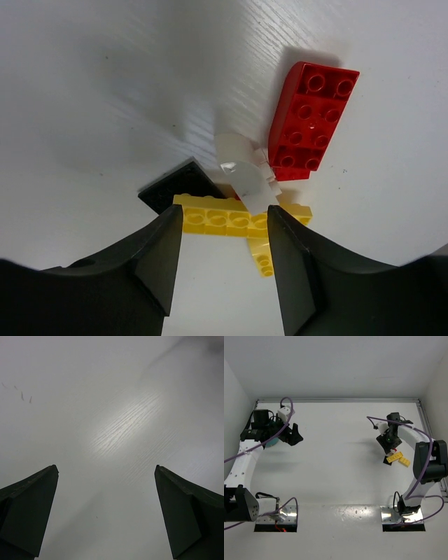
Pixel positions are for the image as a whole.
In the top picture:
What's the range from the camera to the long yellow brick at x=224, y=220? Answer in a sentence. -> From where the picture was taken, the long yellow brick at x=224, y=220 is about 18.9cm away.
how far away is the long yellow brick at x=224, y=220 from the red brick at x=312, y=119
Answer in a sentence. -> Going straight from the red brick at x=312, y=119 to the long yellow brick at x=224, y=220 covers 8.8cm.
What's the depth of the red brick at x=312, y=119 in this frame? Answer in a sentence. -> Seen from the camera, the red brick at x=312, y=119 lies at a depth of 15.0cm.
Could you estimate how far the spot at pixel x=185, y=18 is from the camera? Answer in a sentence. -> Along the camera's viewing axis, the spot at pixel x=185, y=18 is 13.2cm out.
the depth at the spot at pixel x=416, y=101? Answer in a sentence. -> The camera is separated from the spot at pixel x=416, y=101 by 17.2cm.
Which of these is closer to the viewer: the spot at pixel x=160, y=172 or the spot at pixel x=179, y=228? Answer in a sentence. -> Out of the spot at pixel x=160, y=172 and the spot at pixel x=179, y=228, closest to the camera is the spot at pixel x=179, y=228.
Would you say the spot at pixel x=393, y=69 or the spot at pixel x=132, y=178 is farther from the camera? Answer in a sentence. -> Out of the spot at pixel x=393, y=69 and the spot at pixel x=132, y=178, the one further from the camera is the spot at pixel x=132, y=178.
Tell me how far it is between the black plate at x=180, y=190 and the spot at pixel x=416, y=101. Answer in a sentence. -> The spot at pixel x=416, y=101 lies at a distance from the black plate at x=180, y=190 of about 16.4cm.
